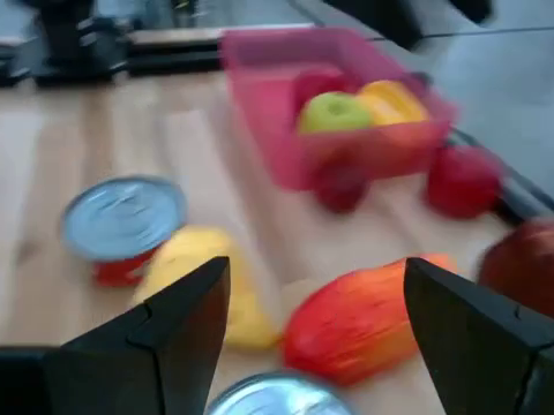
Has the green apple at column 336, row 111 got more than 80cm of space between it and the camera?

No

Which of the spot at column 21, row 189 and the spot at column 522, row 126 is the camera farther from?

I think the spot at column 522, row 126.

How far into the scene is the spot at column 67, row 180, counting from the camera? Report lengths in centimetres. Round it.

Its depth is about 34cm.

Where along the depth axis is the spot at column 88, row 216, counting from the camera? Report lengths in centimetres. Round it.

About 27cm.

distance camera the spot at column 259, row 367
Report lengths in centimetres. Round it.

Approximately 23cm.

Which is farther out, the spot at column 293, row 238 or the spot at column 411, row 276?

It would be the spot at column 293, row 238.

